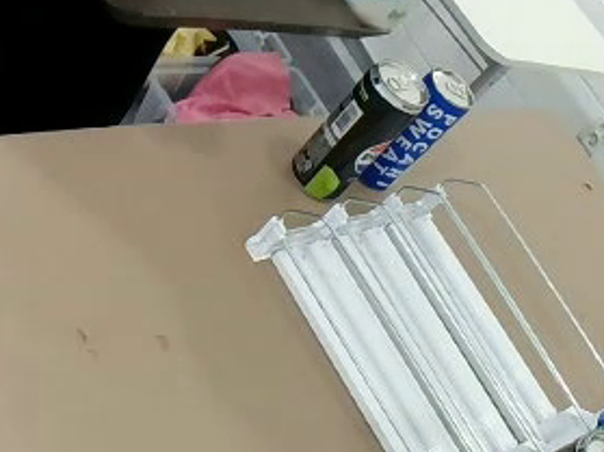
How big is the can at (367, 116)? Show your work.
Real size ≈ 13.9 cm
Edge pixels: (301, 183), (413, 72)
Size in pixels = √((413 − 301)² + (183 − 72)²) = 158 px
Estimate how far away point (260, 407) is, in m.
0.548
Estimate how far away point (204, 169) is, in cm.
63.6
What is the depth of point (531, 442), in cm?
69.6
